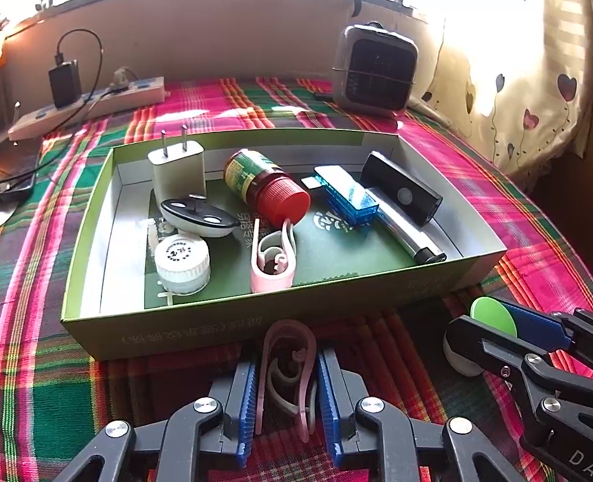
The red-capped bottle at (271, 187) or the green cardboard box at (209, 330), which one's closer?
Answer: green cardboard box
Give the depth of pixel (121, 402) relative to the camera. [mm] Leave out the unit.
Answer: 95
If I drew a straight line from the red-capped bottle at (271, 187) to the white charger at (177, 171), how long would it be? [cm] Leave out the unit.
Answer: 5.8
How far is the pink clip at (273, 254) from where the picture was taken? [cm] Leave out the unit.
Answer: 15.0
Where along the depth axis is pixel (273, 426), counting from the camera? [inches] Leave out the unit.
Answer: 4.0
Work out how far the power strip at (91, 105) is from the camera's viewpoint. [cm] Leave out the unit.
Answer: 30.0
